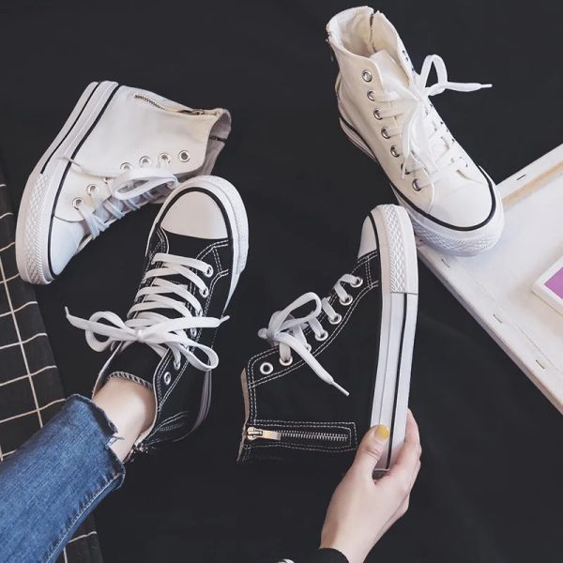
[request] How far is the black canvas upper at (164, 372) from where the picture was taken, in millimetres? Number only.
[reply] 851
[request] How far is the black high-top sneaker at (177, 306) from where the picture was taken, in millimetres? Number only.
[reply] 889
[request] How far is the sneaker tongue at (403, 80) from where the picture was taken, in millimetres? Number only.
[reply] 921
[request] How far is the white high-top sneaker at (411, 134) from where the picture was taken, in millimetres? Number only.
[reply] 920
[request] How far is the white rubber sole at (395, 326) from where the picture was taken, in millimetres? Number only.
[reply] 883
